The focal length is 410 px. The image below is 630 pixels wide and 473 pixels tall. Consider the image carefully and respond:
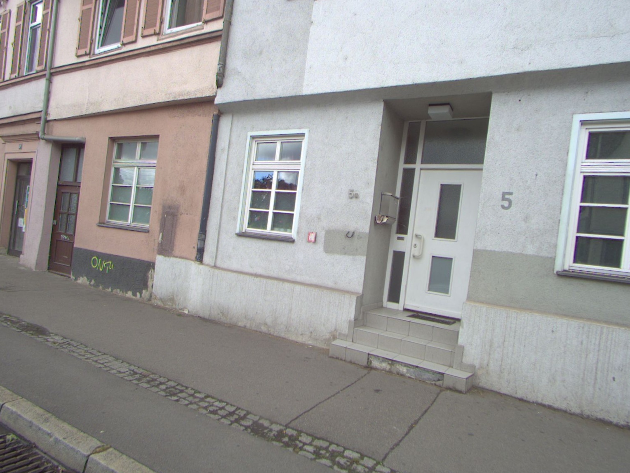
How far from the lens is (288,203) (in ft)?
22.5

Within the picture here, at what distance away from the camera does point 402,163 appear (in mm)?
6469

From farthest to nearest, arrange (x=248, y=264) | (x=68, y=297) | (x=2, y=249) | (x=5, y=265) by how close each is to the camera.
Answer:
(x=2, y=249) > (x=5, y=265) > (x=68, y=297) > (x=248, y=264)

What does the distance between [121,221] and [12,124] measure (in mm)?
5260

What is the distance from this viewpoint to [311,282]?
6.07 meters

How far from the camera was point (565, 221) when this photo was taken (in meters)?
4.58

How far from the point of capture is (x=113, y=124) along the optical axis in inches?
336

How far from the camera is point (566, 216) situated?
181 inches

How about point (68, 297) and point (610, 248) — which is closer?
point (610, 248)

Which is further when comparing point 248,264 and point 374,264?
point 248,264

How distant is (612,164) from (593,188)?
286 mm

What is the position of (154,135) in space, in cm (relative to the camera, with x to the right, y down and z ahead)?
(-317, -190, 795)

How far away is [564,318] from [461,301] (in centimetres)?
155

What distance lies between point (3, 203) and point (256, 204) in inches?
328

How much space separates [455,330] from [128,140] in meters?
7.24

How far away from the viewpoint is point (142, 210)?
8.20 metres

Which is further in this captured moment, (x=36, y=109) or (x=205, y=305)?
(x=36, y=109)

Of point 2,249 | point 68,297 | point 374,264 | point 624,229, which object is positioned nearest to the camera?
point 624,229

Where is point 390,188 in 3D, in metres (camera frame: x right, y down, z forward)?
(1.13, -0.69, 6.22)

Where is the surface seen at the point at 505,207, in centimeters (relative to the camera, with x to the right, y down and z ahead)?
(222, -32, 486)

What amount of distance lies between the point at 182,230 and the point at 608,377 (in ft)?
21.0

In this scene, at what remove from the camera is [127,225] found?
8306 mm

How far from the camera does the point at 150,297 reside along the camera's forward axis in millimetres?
7580
